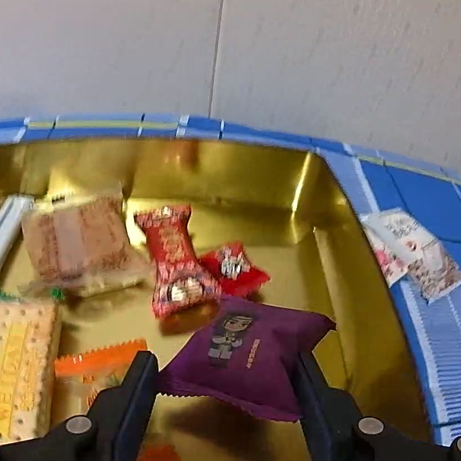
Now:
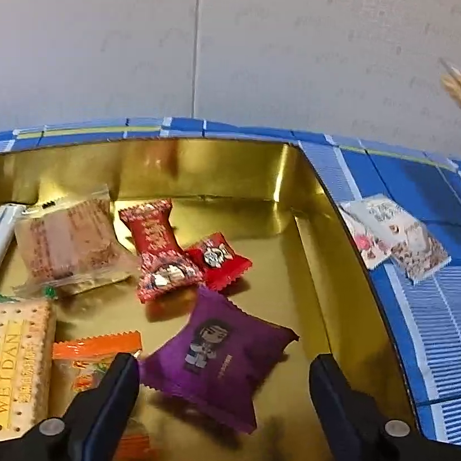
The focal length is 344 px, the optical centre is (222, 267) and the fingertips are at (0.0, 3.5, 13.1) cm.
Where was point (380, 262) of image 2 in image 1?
[397, 279]
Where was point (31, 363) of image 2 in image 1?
[35, 369]
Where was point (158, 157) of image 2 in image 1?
[175, 156]
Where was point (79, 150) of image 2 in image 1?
[92, 145]
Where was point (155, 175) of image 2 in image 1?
[170, 175]
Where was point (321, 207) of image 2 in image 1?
[341, 217]
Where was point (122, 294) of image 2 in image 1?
[132, 299]
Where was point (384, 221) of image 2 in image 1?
[401, 237]
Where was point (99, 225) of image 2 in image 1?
[111, 226]
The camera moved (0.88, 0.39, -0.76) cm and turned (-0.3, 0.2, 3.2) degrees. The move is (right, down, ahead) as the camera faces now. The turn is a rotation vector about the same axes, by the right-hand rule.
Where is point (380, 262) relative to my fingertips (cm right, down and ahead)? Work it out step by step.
Match in image 1: (397, 279)
Lens distortion: too large to triangulate
Estimated depth ≈ 22.4 cm
Right of the camera ≈ 11.1 cm
Down from the camera ≈ -0.3 cm
Offset = (right, down, depth) − fingertips = (11.1, -0.3, 22.4) − (0.0, 3.5, 13.1) = (11.1, -3.8, 9.3) cm
Between the fingers? no
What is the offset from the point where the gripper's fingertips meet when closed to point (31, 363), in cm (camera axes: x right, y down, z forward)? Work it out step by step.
Match in image 1: (35, 369)
Lens distortion: too large to triangulate
Estimated depth ≈ 14.3 cm
Right of the camera ≈ -9.2 cm
Down from the camera ≈ 4.7 cm
Offset = (right, down, depth) − fingertips = (-9.2, 4.7, 14.3) − (0.0, 3.5, 13.1) = (-9.2, 1.2, 1.2) cm
Between the fingers? no
